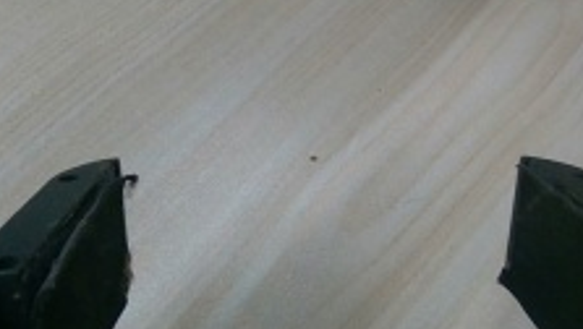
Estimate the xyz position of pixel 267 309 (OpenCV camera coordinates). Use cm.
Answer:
(-0.6, 3.4, 13.3)

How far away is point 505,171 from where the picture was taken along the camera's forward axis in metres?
0.15

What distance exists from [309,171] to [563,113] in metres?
0.07

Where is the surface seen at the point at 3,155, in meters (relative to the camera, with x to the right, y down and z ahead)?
(-0.074, -0.002, 0.144)

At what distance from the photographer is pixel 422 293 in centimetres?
13.8

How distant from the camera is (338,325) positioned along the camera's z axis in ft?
0.44

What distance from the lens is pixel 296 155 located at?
15.1 cm

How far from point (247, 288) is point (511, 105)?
9.0 centimetres

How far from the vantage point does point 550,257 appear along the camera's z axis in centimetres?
8.7

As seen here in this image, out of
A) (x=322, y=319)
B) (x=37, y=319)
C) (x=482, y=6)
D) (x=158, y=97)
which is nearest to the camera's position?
(x=37, y=319)

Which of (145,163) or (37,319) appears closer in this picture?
(37,319)

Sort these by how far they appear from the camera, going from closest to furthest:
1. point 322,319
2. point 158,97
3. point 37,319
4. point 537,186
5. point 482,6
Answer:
1. point 37,319
2. point 537,186
3. point 322,319
4. point 158,97
5. point 482,6

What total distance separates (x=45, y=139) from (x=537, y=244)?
119 millimetres

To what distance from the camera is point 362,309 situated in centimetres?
13.5

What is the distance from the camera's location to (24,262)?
6.6cm

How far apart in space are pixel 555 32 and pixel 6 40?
0.534 ft

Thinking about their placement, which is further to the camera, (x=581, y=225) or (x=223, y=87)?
(x=223, y=87)

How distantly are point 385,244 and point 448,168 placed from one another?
0.092ft

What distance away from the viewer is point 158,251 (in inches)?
5.39

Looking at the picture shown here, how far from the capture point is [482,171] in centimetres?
15.3

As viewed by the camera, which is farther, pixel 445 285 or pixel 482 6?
pixel 482 6

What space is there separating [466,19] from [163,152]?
10.0 centimetres

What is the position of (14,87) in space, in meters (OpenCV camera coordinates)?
(-0.076, -0.021, 0.152)
